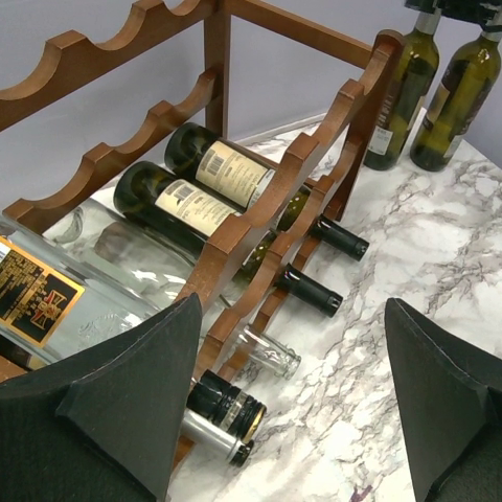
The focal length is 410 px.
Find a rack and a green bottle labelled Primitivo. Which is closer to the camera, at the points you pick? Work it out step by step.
Rack: at (73, 62), depth ≈ 31.7 cm
Green bottle labelled Primitivo: at (473, 68), depth ≈ 58.6 cm
Comparison: 31.7 < 58.6
Closer to the camera: rack
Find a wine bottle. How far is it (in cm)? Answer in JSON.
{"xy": [201, 157], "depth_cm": 53.1}
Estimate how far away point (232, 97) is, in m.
0.621
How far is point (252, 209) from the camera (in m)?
0.267
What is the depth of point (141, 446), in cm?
9.7
